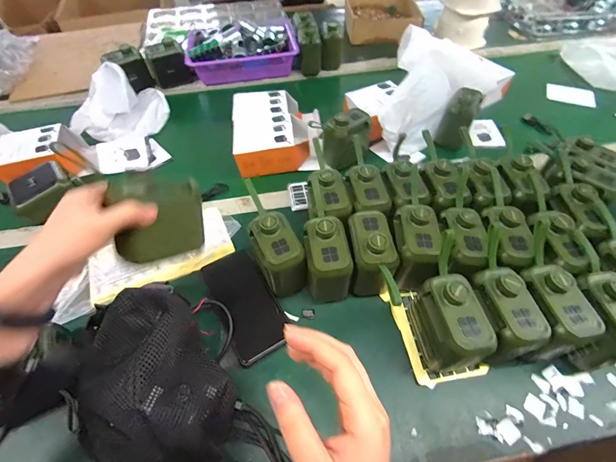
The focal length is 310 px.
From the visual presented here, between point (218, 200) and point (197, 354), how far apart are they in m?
0.292

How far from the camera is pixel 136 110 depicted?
76.5 cm

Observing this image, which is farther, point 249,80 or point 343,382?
point 249,80

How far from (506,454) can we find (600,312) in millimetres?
183

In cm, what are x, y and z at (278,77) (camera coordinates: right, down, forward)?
(-7.7, -40.4, 80.8)

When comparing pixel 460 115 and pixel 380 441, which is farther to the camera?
pixel 460 115

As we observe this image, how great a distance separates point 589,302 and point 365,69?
0.738 metres

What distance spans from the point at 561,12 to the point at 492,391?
45.15 inches

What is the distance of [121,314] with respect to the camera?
35.7cm

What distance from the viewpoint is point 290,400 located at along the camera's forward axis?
0.195 m

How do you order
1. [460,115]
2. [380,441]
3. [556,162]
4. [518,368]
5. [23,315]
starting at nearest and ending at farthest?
[380,441] < [23,315] < [518,368] < [556,162] < [460,115]

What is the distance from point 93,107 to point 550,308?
84.6 centimetres

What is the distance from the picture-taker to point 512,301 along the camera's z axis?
337mm

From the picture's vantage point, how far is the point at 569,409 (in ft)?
1.148

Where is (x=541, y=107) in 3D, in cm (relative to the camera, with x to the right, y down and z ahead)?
(54.3, -28.8, 71.4)

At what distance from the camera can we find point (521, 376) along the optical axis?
370 millimetres

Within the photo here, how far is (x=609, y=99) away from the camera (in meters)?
0.724

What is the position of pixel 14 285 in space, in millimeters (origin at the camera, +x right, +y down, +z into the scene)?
(-236, 44, 247)

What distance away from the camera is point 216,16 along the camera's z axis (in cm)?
106.1

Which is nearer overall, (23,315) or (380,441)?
(380,441)

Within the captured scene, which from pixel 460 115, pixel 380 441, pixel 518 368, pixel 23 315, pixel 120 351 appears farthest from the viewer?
pixel 460 115

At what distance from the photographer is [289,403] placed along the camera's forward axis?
194 mm

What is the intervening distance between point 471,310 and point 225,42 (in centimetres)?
81.4
